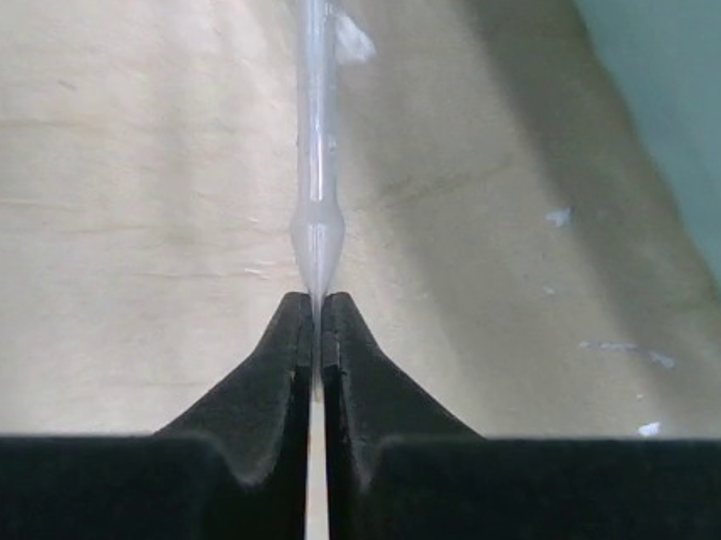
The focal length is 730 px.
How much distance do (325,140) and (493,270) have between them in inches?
2.53

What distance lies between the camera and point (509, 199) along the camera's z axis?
223 mm

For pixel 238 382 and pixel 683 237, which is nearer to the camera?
pixel 238 382

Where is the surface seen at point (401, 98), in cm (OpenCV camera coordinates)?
(1.2, -5.2, 22.0)

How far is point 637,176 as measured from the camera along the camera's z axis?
0.23 m

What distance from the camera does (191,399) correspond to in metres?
0.22

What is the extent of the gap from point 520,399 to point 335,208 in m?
0.08

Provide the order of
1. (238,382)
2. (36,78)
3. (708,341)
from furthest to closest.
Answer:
(708,341) > (36,78) > (238,382)

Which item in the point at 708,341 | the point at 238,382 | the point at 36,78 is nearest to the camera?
the point at 238,382

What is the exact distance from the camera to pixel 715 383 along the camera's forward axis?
23.1 cm

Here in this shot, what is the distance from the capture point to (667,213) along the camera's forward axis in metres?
0.23

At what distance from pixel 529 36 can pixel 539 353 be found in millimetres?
97

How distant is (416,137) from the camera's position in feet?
0.72

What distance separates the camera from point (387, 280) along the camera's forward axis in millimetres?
221

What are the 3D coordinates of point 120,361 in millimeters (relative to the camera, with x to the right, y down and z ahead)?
(-71, 27, 214)

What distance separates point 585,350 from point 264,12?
0.463ft

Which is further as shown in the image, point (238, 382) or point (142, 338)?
point (142, 338)

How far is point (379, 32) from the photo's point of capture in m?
0.22

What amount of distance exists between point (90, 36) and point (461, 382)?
0.15m

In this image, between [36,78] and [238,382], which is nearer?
[238,382]

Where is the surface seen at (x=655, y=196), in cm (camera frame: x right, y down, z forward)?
(9.1, -2.3, 22.8)

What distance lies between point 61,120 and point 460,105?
120mm

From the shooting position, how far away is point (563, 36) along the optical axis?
0.733 ft
